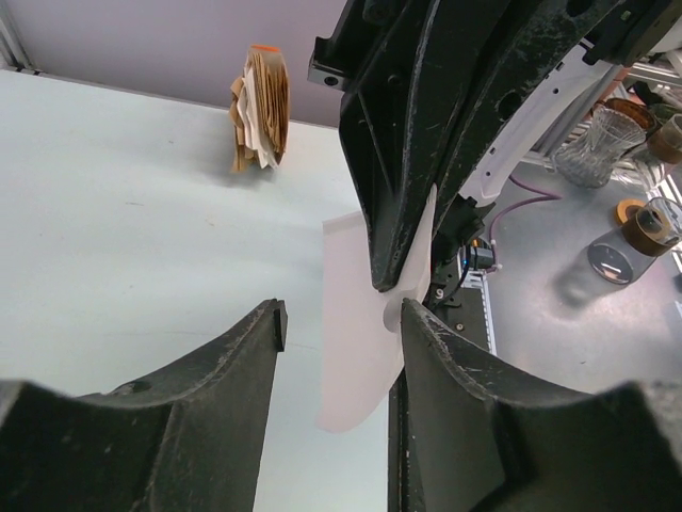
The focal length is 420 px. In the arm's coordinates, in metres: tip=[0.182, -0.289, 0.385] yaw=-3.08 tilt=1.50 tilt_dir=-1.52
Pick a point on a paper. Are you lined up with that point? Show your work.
Paper: at (363, 363)
Where the gripper would land, going straight down: (292, 471)
Offset right in the image ≈ 0.018 m
Offset up in the image ≈ -0.001 m
Image right, in the arm's axes = (cos(yaw), sin(yaw)) = (cos(-3.08), sin(-3.08)) = (-0.998, -0.062)
Image up, in the arm's axes = (-sin(yaw), cos(yaw)) = (0.062, -0.998)
Move = offset right * image right + offset up * image up = 0.018 * (-0.998, -0.062) + (-0.001) * (0.062, -0.998) = (-0.018, 0.000) m
Target = tip + move = (0.182, -0.289) + (-0.018, 0.000) = (0.164, -0.289) m
Length of the move = sqrt((-0.018)^2 + 0.000^2) = 0.018 m
Lined up (within 0.02 m)? 0.018 < 0.02, so yes
